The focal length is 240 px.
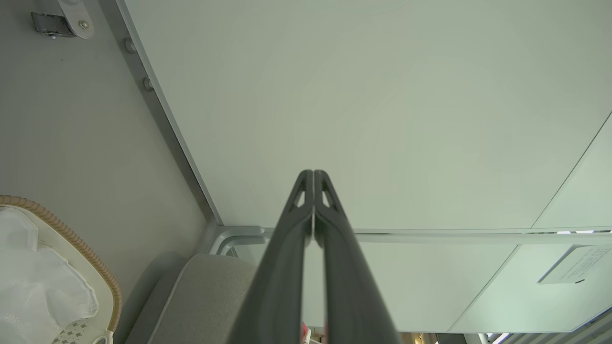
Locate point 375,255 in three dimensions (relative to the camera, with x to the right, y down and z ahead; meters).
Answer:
(0.279, 0.385, 0.952)

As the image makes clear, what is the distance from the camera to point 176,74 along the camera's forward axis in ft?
1.870

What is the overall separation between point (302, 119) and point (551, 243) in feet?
3.288

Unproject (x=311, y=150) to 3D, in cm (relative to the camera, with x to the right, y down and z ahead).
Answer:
(1.1, -3.5, 68.4)

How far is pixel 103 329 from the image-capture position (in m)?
0.358

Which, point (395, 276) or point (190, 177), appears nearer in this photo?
point (190, 177)

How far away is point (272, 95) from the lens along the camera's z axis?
588 millimetres

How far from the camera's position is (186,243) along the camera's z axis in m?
0.820

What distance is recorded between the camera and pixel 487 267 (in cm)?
93.3

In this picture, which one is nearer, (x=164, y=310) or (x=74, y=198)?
(x=74, y=198)

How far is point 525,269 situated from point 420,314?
601 mm

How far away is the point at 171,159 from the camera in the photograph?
2.478ft

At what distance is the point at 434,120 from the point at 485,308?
3.957 feet

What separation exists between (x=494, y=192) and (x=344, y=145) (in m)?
0.494

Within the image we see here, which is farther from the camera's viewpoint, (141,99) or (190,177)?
(190,177)

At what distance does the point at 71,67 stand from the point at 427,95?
773 millimetres

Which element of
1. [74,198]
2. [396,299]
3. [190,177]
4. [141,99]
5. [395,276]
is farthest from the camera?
[396,299]

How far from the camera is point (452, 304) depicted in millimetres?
1162

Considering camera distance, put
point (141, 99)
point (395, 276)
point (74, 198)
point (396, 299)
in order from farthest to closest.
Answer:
point (396, 299) → point (395, 276) → point (141, 99) → point (74, 198)

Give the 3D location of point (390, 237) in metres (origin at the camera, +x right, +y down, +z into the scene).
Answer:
(0.314, 0.286, 0.874)

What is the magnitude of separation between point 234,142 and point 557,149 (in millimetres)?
885

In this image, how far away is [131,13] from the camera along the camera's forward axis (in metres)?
0.491

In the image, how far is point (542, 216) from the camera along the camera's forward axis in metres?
0.742
